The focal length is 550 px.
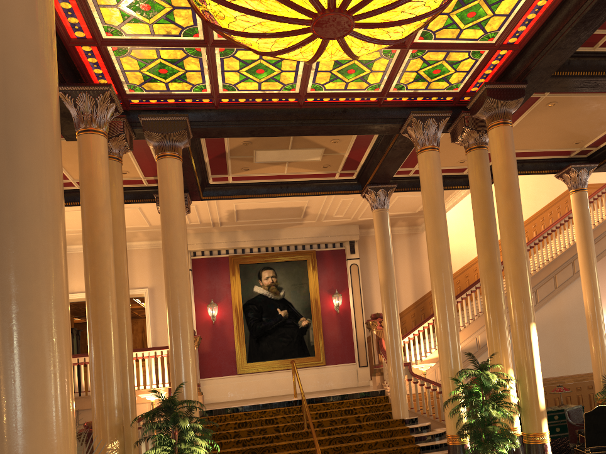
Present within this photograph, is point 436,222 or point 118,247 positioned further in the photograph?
point 436,222

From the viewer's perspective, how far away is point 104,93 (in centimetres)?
742

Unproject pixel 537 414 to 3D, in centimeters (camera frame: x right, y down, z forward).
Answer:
(324, 254, 694)

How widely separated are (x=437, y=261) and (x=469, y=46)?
296 centimetres

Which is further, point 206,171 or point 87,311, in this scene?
point 206,171

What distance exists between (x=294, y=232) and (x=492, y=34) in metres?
9.52

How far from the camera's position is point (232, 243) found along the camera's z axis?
15.9 m

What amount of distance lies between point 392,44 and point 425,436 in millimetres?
7044

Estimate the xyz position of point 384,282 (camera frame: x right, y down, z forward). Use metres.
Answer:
(1.72, 1.15, 11.41)

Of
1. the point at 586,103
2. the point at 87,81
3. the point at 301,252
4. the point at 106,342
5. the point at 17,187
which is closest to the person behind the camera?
the point at 17,187

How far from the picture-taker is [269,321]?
15.8 m

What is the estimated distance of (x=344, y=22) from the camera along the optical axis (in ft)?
19.6

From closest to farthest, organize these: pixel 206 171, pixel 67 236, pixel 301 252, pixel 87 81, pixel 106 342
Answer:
pixel 106 342
pixel 87 81
pixel 206 171
pixel 67 236
pixel 301 252

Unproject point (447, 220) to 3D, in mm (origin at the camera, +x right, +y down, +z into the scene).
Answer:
(4618, -233, 17460)

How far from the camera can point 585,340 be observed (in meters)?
12.9

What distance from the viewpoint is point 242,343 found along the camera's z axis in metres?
15.5

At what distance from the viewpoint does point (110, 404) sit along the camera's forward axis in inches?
257

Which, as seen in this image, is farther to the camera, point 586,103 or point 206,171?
point 206,171

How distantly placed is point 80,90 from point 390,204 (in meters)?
8.97

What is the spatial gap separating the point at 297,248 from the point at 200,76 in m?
9.02

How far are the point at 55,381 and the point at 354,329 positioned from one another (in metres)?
14.2

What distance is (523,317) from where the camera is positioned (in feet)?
24.0

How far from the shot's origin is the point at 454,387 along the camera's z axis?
7.76 m
